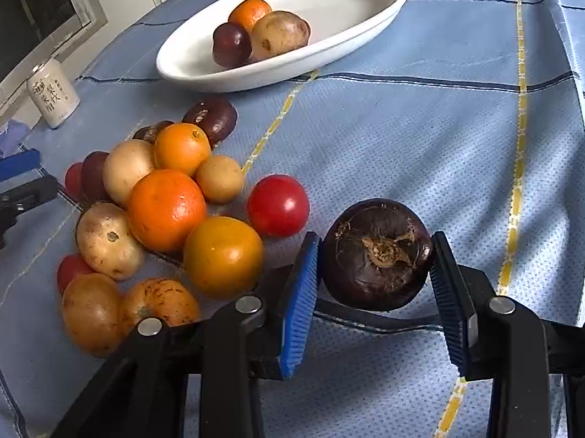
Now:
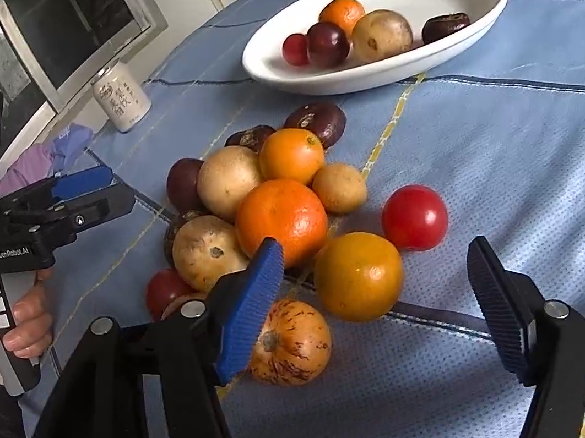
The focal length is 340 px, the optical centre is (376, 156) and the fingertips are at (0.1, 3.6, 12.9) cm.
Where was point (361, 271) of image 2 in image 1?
[215, 251]
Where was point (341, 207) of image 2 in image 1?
[220, 196]
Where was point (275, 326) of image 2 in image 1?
[149, 301]
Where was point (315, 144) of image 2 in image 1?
[201, 138]
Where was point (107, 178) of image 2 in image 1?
[36, 171]
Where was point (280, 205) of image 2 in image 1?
[161, 193]
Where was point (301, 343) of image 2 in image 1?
[168, 317]
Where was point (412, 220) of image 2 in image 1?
[272, 207]
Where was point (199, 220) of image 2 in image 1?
[99, 207]
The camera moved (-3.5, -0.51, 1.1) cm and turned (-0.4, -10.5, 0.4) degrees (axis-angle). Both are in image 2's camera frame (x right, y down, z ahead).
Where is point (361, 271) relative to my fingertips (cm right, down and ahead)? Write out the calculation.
Same point in image 1: (215, 251)
Lens distortion: too large to triangulate
Estimated depth ≈ 12.2 cm
Right of the camera ≈ -0.6 cm
Down from the camera ≈ 4.3 cm
From the fingertips = (right, down, depth) − fingertips = (-0.6, 4.3, 12.2) − (0.1, 3.6, 12.9) = (-0.7, 0.7, -0.7) cm
Between the fingers? yes
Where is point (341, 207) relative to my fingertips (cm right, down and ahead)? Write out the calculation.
Same point in image 1: (220, 196)
Lens distortion: too large to triangulate
Estimated depth ≈ 17.2 cm
Right of the camera = (x − centre x) × depth ÷ focal length = (341 − 376) × 17.2 ÷ 340 = -1.8 cm
Down from the camera = (y − centre y) × depth ÷ focal length = (207 − 156) × 17.2 ÷ 340 = 2.6 cm
From the fingertips = (right, down, depth) − fingertips = (-1.8, 2.6, 17.2) − (0.1, 3.6, 12.9) = (-1.9, -1.0, 4.3) cm
Between the fingers? no
